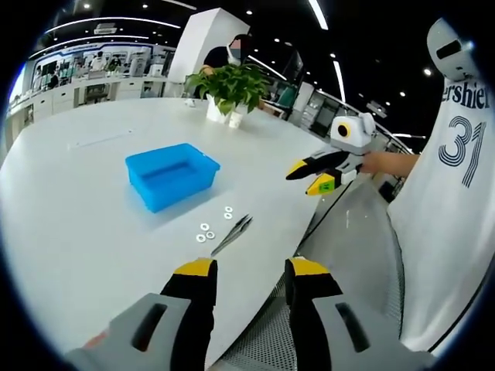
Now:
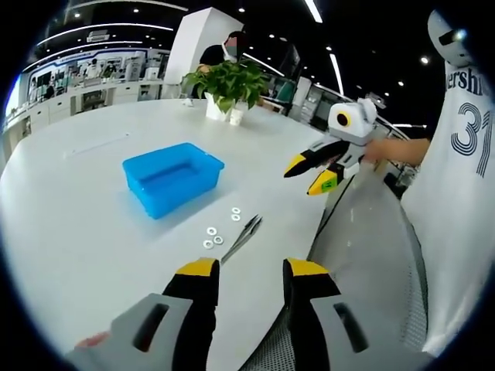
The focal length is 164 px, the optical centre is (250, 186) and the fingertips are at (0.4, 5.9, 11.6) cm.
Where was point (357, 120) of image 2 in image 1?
[357, 131]
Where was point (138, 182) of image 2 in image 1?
[139, 178]
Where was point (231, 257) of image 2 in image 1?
[221, 251]
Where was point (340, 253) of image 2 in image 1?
[329, 252]
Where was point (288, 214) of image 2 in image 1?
[280, 216]
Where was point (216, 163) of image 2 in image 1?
[213, 164]
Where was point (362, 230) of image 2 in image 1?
[353, 233]
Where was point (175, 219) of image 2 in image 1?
[172, 213]
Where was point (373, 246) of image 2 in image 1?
[360, 248]
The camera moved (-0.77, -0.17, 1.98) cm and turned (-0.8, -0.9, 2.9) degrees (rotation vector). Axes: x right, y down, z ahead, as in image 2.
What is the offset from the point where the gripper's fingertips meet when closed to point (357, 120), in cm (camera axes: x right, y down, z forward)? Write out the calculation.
In image 1: (357, 131)
Lens distortion: too large to triangulate
Depth ≈ 20.0 cm
Right of the camera ≈ 16.8 cm
Down from the camera ≈ -10.4 cm
From the fingertips = (right, down, depth) - fingertips = (16.8, -10.4, 20.0) - (0.4, 5.9, 11.6) = (16.4, -16.3, 8.4) cm
Between the fingers? no
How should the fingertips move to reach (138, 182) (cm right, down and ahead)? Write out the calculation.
In image 1: (139, 178)
Lens distortion: too large to triangulate
Depth ≈ 20.0 cm
Right of the camera ≈ -16.5 cm
Down from the camera ≈ -0.5 cm
From the fingertips = (right, down, depth) - fingertips = (-16.5, -0.5, 20.0) - (0.4, 5.9, 11.6) = (-16.9, -6.4, 8.4) cm
Between the fingers? no
